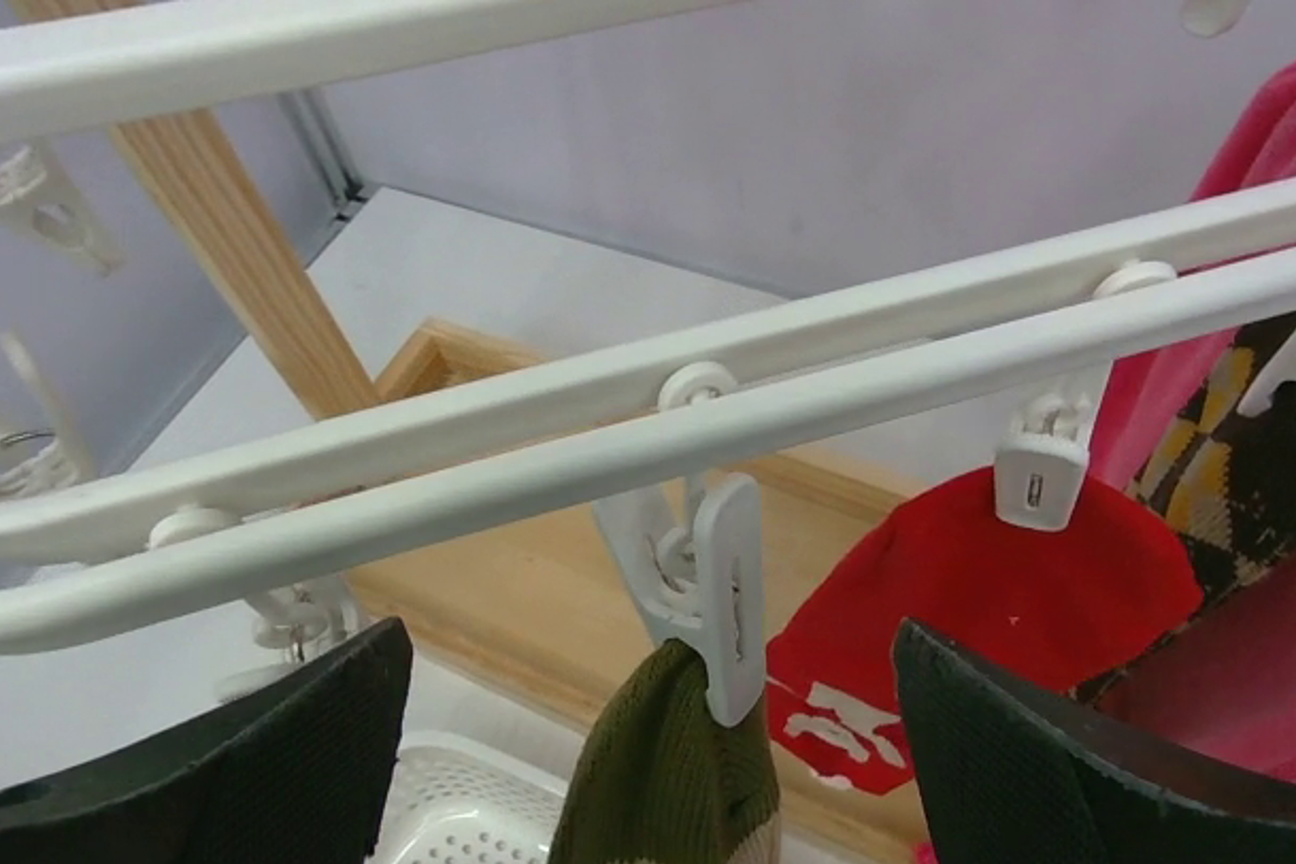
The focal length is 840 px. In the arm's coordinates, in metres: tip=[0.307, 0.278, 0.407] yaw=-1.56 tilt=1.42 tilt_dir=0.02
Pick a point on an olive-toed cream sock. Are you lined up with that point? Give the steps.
Olive-toed cream sock: at (662, 862)
Spot straight below the gripper: (645, 628)
Offset right in the image ~ 0.001 m
Offset up in the image ~ -0.035 m
Image right, in the arm's axes = (cos(yaw), sin(yaw)) = (cos(-1.56), sin(-1.56)) = (0.011, -1.000)
Image up, in the arm's axes = (-sin(yaw), cos(yaw)) = (1.000, 0.011)
Move = offset right * image right + offset up * image up = 0.001 * (0.011, -1.000) + (-0.035) * (1.000, 0.011) = (-0.035, -0.001) m
New position = tip + move = (0.307, 0.278) + (-0.035, -0.001) = (0.272, 0.277) m
Length of the move = sqrt((-0.035)**2 + (-0.001)**2) = 0.035 m
Lined up (within 0.02 m)? 0.035 >= 0.02, so no
